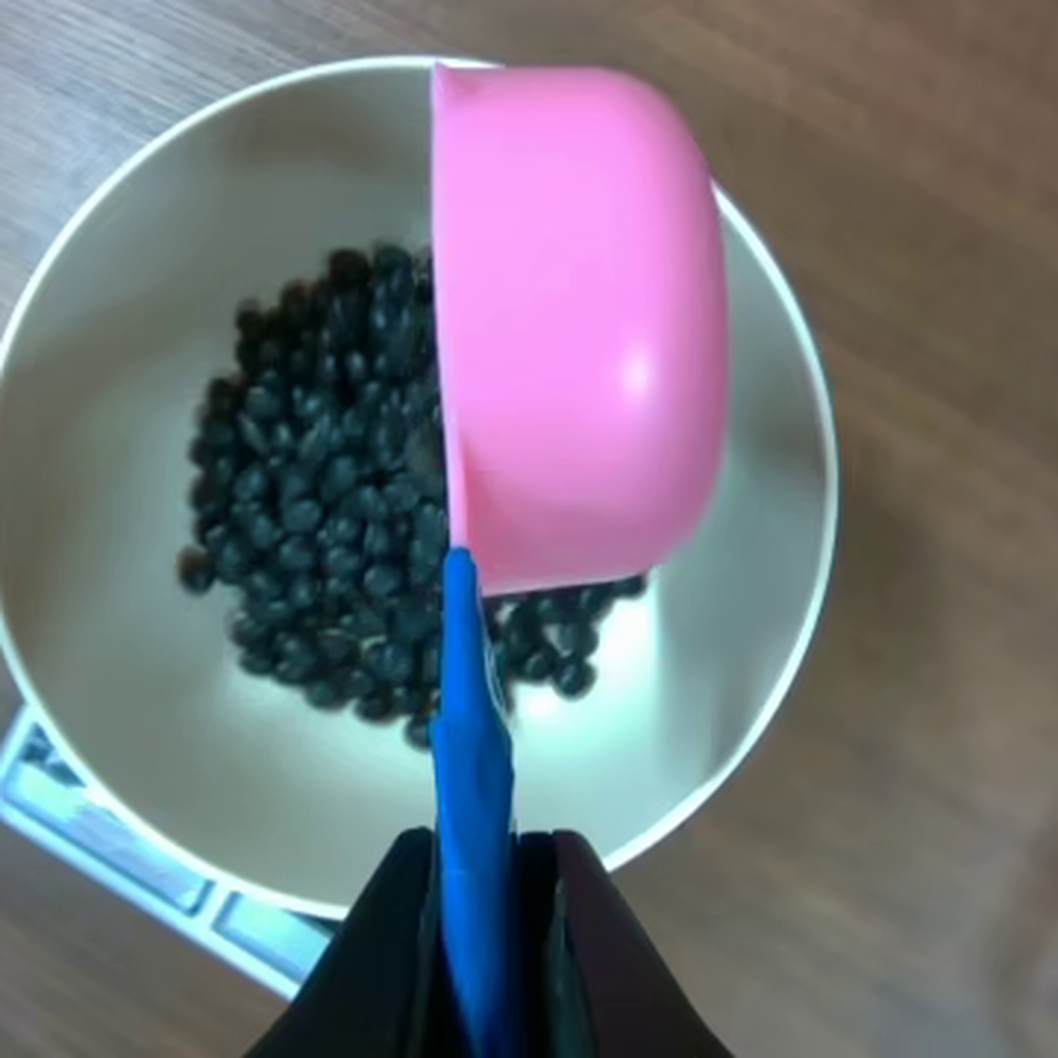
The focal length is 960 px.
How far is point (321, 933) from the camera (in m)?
0.265
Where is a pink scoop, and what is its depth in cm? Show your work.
Pixel: (580, 280)
Opposite edges: (570, 72), (592, 579)
Size in the image = sqrt((592 - 570)**2 + (579 - 72)**2) = 507 px
Real size ~ 7.3 cm
Distance from the camera = focal length * real size / size in the image = 960 * 7.3 / 507 = 13.8 cm
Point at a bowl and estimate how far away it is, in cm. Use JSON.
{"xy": [274, 789], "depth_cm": 21.2}
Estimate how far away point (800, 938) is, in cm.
27.5
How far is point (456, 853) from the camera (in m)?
0.074
